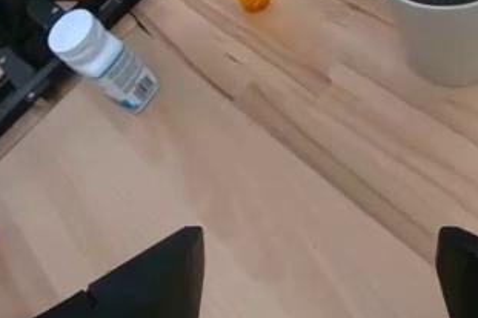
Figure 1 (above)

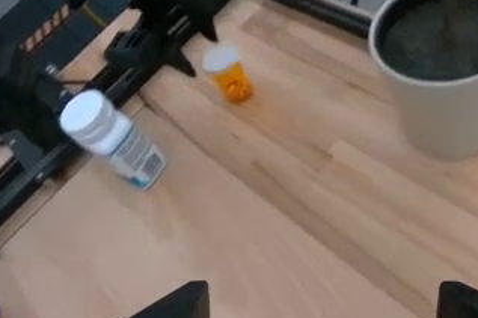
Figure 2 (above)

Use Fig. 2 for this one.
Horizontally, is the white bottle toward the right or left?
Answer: left
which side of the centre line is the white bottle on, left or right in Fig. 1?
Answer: left
